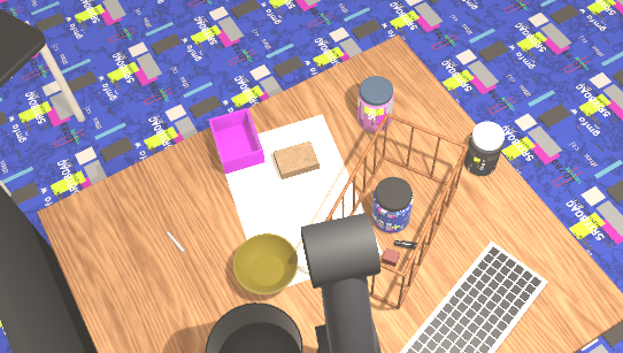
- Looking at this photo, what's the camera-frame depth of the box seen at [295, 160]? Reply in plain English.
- About 5.1 ft.
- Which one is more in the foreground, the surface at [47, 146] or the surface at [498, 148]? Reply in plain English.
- The surface at [498, 148].
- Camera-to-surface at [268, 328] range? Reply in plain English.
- 4.6 ft.
